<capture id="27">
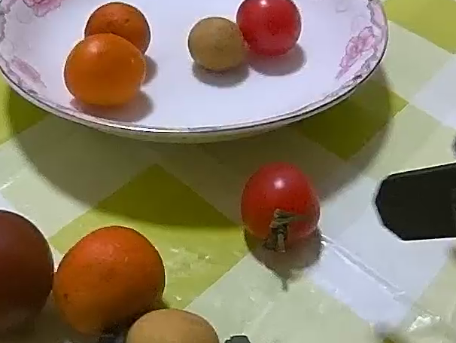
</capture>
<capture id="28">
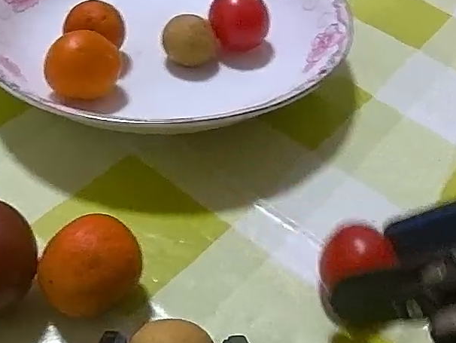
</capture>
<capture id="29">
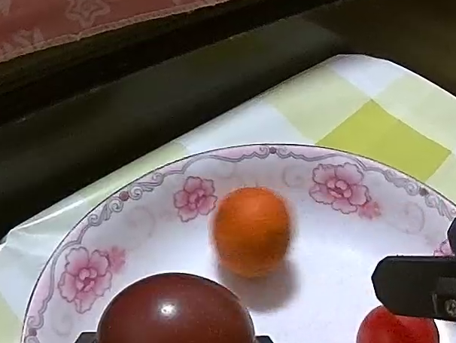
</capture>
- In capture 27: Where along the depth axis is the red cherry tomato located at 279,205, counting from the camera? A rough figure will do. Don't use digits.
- eighteen centimetres
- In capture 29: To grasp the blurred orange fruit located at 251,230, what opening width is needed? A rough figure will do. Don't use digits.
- three centimetres
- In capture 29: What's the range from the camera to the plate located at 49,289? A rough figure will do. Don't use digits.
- nineteen centimetres
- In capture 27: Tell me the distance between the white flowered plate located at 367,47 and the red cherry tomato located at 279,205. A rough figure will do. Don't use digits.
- nine centimetres
